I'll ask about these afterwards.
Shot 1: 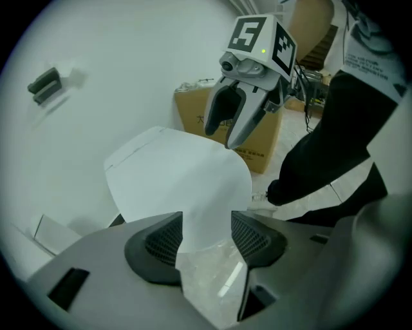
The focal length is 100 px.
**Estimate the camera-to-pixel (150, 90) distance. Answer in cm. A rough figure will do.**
approximately 56 cm

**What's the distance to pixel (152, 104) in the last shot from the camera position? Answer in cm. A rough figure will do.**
approximately 62 cm

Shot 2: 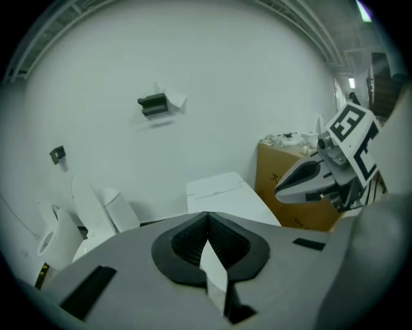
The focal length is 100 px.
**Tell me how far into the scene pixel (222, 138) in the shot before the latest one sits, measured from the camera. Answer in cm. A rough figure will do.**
approximately 76 cm

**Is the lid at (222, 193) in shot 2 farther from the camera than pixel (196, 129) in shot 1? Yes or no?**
no

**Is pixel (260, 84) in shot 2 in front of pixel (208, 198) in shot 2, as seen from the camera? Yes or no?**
no

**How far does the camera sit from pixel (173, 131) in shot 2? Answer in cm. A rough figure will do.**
approximately 65 cm

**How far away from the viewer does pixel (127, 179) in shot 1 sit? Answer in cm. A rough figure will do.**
approximately 28 cm

